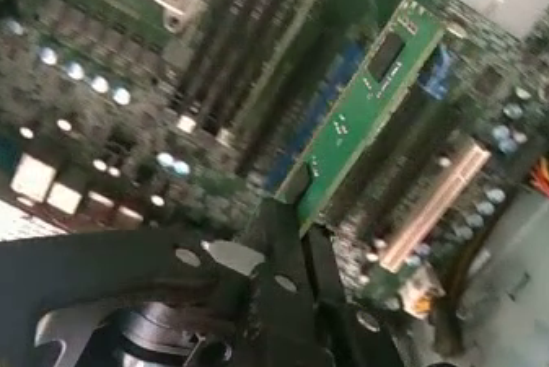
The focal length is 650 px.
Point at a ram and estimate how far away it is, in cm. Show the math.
Position in the image: (378, 87)
Edges: (298, 206), (428, 10)
Size in the image = sqrt((428 - 298)^2 + (206 - 10)^2) = 235 px
True size: about 5.7 cm
Depth = focal length * true size / size in the image = 650 * 5.7 / 235 = 15.8 cm
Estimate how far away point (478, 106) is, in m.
0.339
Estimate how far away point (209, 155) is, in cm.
36.0
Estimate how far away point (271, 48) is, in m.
0.326
